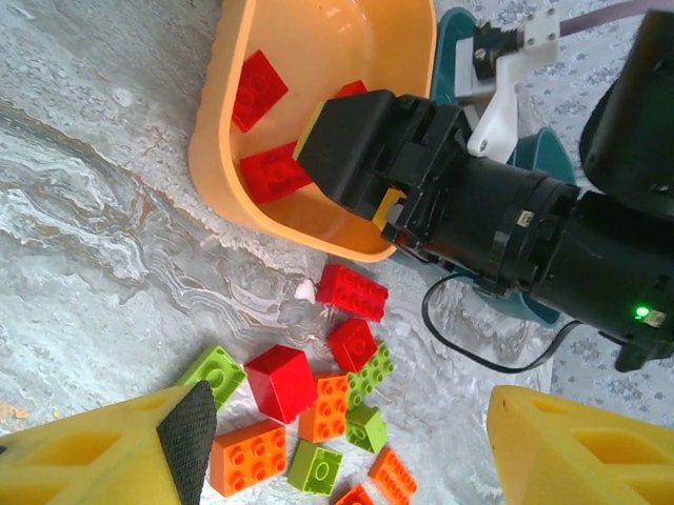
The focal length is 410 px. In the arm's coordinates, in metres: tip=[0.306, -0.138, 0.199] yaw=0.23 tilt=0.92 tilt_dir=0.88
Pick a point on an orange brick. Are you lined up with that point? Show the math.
Orange brick: pixel (249, 455)
Where the gripper would land if it went straight down: (100, 331)
Error right in the image ≈ 0.084 m
Error up in the image ≈ -0.086 m
Image right, in the arm's axes = (cos(yaw), sin(yaw)) = (cos(0.23), sin(0.23)) = (0.974, 0.228)
Image up, in the arm's axes = (-sin(yaw), cos(yaw)) = (-0.228, 0.974)
Move = error right × image right + error up × image up = 0.084 × (0.974, 0.228) + (-0.086) × (-0.228, 0.974) = (0.101, -0.065) m
New position = tip + move = (0.306, -0.138) + (0.101, -0.065) = (0.407, -0.203) m
Length of the move = √(0.101² + (-0.065)²) = 0.120 m
Lined up (within 0.02 m)? 0.120 ≥ 0.02, so no
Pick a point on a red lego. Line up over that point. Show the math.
Red lego: pixel (281, 383)
Where the gripper would land if it went straight down: (100, 331)
Error right in the image ≈ 0.099 m
Error up in the image ≈ -0.041 m
Image right, in the arm's axes = (cos(yaw), sin(yaw)) = (cos(0.23), sin(0.23)) = (0.974, 0.228)
Image up, in the arm's axes = (-sin(yaw), cos(yaw)) = (-0.228, 0.974)
Move = error right × image right + error up × image up = 0.099 × (0.974, 0.228) + (-0.041) × (-0.228, 0.974) = (0.106, -0.017) m
New position = tip + move = (0.306, -0.138) + (0.106, -0.017) = (0.412, -0.155) m
Length of the move = √(0.106² + (-0.017)²) = 0.107 m
Lined up before moving (within 0.02 m)? 0.107 ≥ 0.02, so no
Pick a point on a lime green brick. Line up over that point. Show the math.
Lime green brick: pixel (216, 367)
Where the gripper would land if it went straight down: (100, 331)
Error right in the image ≈ 0.062 m
Error up in the image ≈ -0.027 m
Image right, in the arm's axes = (cos(yaw), sin(yaw)) = (cos(0.23), sin(0.23)) = (0.974, 0.228)
Image up, in the arm's axes = (-sin(yaw), cos(yaw)) = (-0.228, 0.974)
Move = error right × image right + error up × image up = 0.062 × (0.974, 0.228) + (-0.027) × (-0.228, 0.974) = (0.067, -0.012) m
New position = tip + move = (0.306, -0.138) + (0.067, -0.012) = (0.373, -0.150) m
Length of the move = √(0.067² + (-0.012)²) = 0.068 m
Lined up before moving (within 0.02 m)? 0.068 ≥ 0.02, so no
